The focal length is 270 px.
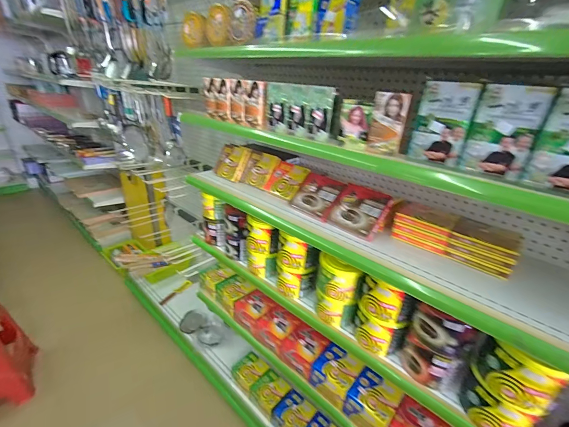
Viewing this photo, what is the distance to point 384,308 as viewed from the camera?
28.00 inches

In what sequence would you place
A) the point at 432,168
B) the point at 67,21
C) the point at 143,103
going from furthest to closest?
the point at 67,21 > the point at 143,103 > the point at 432,168

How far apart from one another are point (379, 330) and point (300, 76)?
970 mm

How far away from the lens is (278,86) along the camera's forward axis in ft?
2.410

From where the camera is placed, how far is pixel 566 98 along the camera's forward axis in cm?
39.7

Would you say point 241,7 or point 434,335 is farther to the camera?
point 241,7

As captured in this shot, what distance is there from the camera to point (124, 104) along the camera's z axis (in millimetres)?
1726

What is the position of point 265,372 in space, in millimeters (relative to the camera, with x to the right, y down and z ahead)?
(-102, 836, 1433)

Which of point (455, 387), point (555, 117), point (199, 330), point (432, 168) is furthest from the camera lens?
point (199, 330)

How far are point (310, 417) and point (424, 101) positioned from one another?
4.458 feet

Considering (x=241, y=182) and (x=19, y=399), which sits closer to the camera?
(x=241, y=182)

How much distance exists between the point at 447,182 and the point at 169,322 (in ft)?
6.079

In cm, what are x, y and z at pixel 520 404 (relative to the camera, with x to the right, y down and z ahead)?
(48.0, 38.9, 55.8)

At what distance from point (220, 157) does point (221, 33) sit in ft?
1.555

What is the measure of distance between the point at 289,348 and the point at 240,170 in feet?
2.363

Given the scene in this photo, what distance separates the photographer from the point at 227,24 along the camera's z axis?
2.559ft

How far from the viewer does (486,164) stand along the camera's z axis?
485mm

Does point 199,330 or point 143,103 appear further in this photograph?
point 199,330

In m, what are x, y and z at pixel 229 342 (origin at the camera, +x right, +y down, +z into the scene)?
(-0.336, 0.781, 1.658)

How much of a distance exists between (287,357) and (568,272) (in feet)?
2.975

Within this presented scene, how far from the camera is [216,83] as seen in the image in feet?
2.878

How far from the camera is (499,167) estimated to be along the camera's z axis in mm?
473

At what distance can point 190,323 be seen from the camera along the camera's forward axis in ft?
5.817
